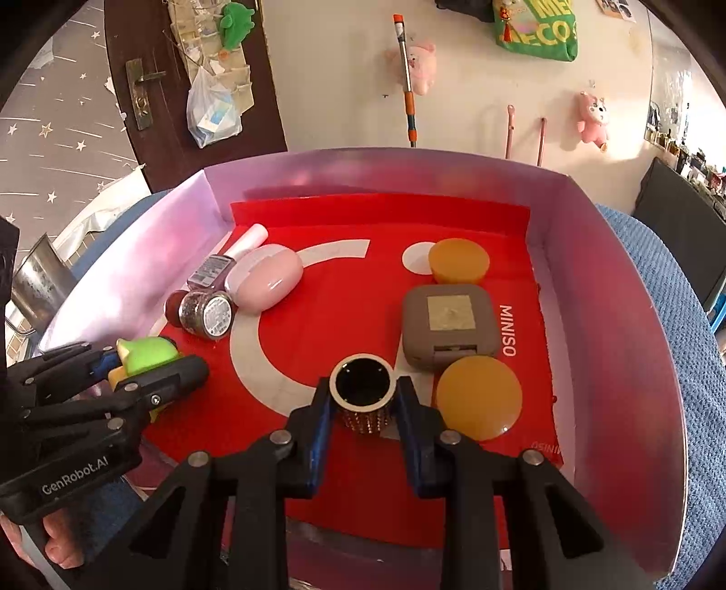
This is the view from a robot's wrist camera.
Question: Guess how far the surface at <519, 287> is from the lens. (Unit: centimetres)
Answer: 15.8 centimetres

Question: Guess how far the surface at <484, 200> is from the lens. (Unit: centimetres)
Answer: 17.4 centimetres

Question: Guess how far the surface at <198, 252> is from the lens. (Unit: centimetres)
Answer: 23.1 centimetres

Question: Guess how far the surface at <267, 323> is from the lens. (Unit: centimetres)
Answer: 16.6 centimetres

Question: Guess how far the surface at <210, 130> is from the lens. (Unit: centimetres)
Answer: 64.0 centimetres

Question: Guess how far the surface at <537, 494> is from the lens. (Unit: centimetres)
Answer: 5.0 centimetres

